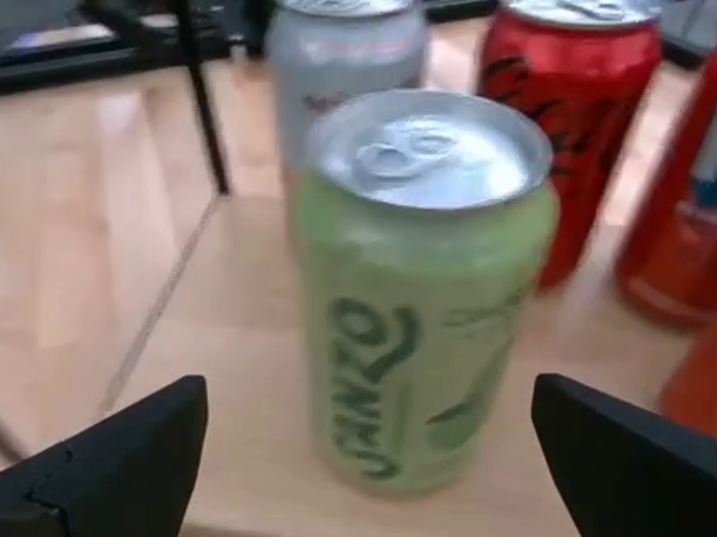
Input: is the red can at column 571, row 50 left of the jaws
Answer in JSON.
Output: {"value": false}
Input: How should I move, left or right, to get my gripper in line with the green can at column 427, row 206? Answer in JSON.
Output: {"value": "right"}
Input: Going 6.2 inches along the direction the fingers point: short of the silver can at column 347, row 43 still? Answer in JSON.
Output: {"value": false}
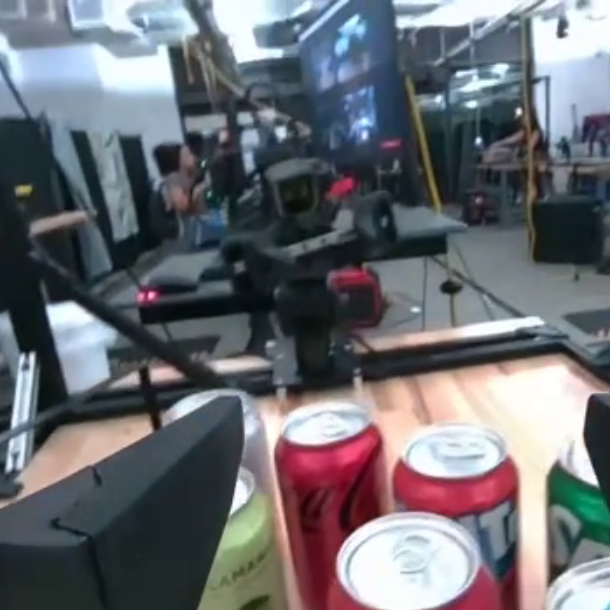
Input: is the green can at column 245, row 595 left of the jaws
Answer in JSON.
Output: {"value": true}
Input: How should I move, left or right, to get my gripper in line with the silver can at column 600, row 596? Answer in JSON.
Output: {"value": "right"}
Input: Going 2 inches along the direction the fingers point: short of the green can at column 245, row 595 still? Answer in JSON.
Output: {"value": true}
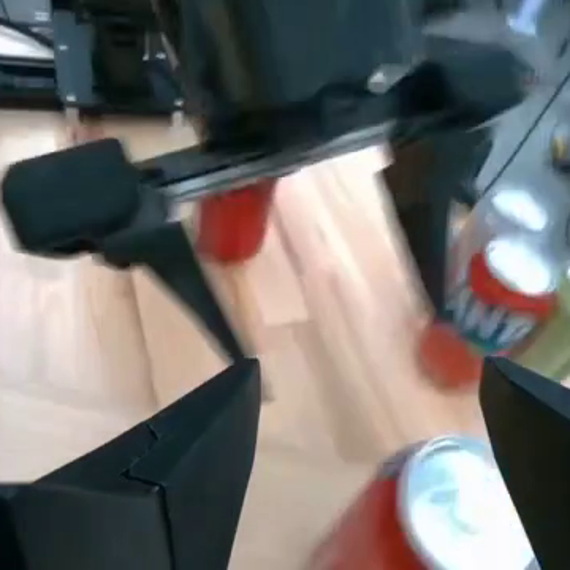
Input: is the red cola can at column 499, row 300 left of the jaws
Answer in JSON.
Output: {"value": false}
Input: Going 18 inches along the direction the fingers point: short of the red cola can at column 499, row 300 still? Answer in JSON.
Output: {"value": false}
